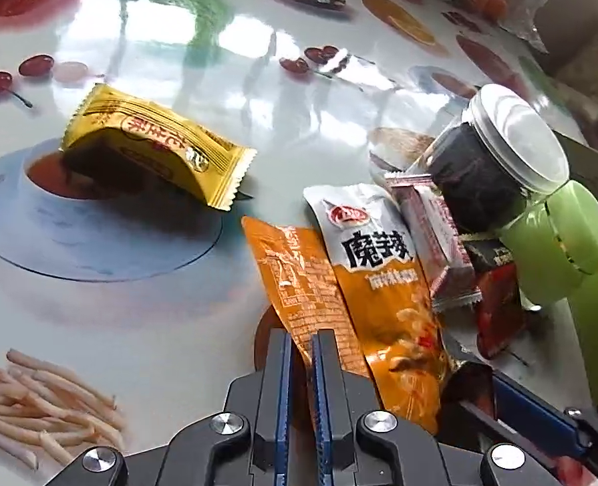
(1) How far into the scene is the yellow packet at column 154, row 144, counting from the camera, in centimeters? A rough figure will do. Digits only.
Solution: 15
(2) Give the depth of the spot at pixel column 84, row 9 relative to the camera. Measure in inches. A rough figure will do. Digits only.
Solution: 8
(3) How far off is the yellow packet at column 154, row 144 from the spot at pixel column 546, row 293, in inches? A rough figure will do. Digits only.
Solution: 8
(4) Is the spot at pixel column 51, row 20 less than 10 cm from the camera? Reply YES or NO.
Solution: NO.
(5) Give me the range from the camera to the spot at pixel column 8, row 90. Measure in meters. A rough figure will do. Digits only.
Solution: 0.15
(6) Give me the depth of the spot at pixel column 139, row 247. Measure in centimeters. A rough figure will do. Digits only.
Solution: 15
